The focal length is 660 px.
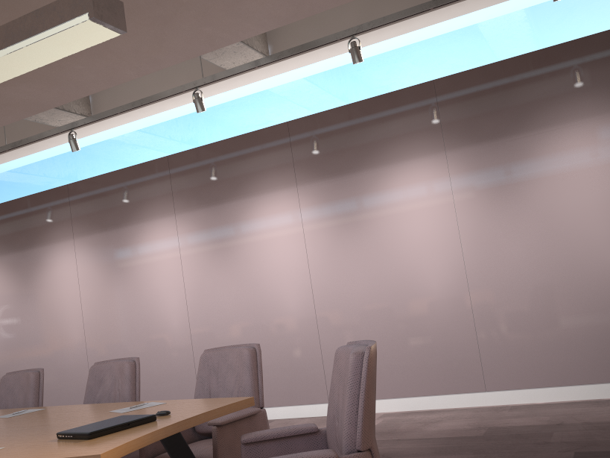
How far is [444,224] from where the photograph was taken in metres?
6.17

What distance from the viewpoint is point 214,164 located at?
23.9 ft

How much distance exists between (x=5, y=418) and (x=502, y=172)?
14.6ft

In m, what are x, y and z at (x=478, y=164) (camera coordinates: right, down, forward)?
(1.58, -0.58, 6.07)

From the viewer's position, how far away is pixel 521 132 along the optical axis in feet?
19.4

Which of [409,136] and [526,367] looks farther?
[409,136]

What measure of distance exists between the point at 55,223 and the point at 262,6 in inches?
198

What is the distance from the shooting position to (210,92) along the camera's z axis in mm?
7577

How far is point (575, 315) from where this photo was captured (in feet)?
18.6

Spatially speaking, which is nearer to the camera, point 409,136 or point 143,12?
point 143,12

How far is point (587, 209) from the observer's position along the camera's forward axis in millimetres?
5666

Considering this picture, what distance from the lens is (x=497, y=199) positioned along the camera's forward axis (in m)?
5.99

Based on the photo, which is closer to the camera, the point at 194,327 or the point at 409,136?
the point at 409,136

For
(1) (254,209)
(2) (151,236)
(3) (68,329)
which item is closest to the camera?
(1) (254,209)

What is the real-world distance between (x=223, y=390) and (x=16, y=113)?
130 inches

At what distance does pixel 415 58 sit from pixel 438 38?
0.28 meters

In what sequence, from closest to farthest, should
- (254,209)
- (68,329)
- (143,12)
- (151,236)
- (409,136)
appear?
1. (143,12)
2. (409,136)
3. (254,209)
4. (151,236)
5. (68,329)

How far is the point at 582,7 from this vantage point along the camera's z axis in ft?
19.9

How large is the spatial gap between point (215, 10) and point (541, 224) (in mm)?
3337

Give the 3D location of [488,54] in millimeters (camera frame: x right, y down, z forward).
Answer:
(1754, -1665, 6398)

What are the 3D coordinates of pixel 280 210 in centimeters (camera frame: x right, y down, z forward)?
(-26, -19, 691)

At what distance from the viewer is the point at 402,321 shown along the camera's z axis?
630cm

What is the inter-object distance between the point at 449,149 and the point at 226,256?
2.61 meters
